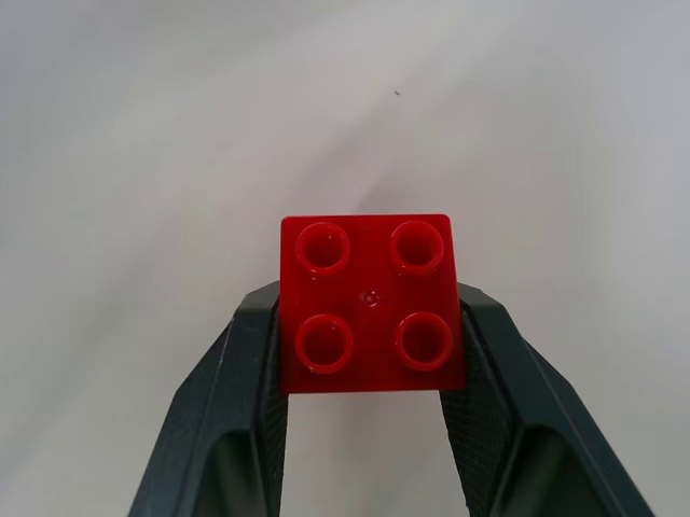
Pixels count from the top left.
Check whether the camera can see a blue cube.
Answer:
nope
Give a pixel on a red cube, and its distance along the optical axis in centimeters.
Answer:
[372, 303], 7.6cm
